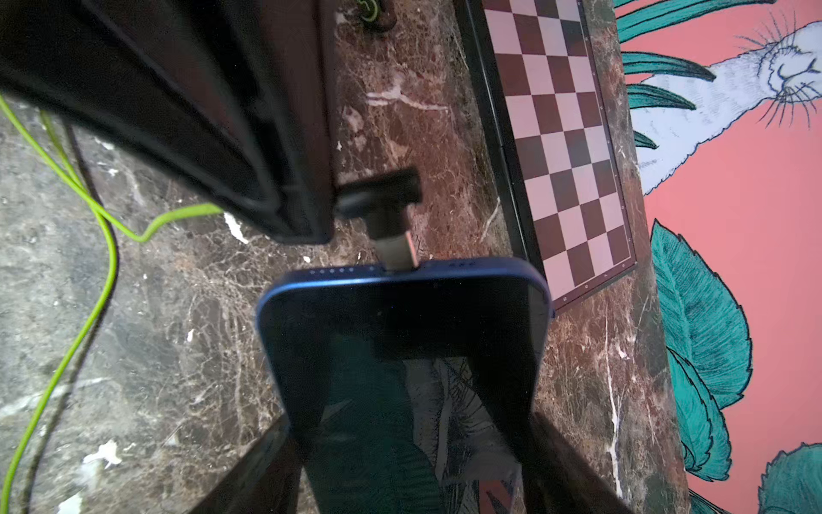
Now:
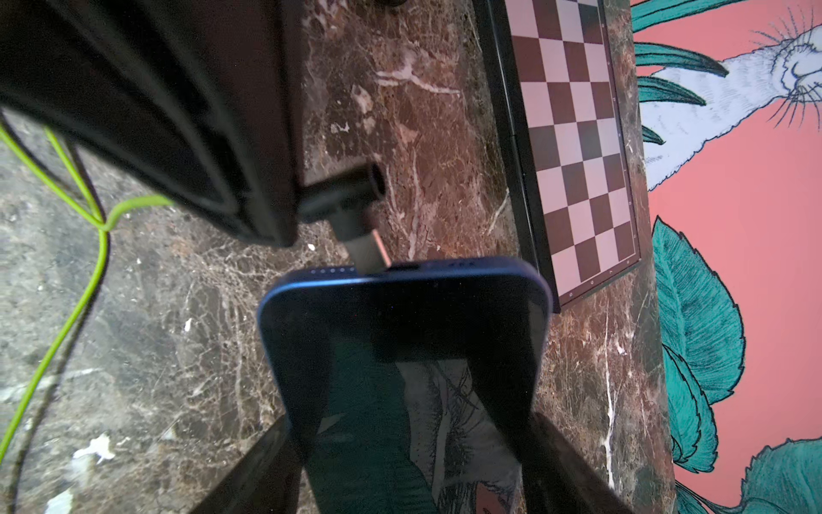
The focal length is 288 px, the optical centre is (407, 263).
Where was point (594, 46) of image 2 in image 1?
[578, 58]
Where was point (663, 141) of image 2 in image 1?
[656, 146]
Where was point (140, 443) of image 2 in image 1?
[145, 449]
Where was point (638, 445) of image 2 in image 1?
[647, 452]
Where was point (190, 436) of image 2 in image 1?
[192, 442]
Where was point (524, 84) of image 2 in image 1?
[509, 98]
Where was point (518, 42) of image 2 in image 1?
[502, 59]
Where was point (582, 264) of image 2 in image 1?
[575, 269]
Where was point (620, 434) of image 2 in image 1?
[627, 440]
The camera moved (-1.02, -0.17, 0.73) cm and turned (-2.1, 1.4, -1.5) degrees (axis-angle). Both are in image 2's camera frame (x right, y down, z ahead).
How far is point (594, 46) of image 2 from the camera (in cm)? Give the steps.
Same point in image 1: (578, 58)
Lens distortion: small, but non-square pixels can throw off triangulation
Depth by eye ~ 26.3 cm
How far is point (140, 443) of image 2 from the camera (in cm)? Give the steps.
Same point in image 1: (145, 449)
Lens distortion: small, but non-square pixels can throw off triangulation
Depth by eye ~ 13.5 cm
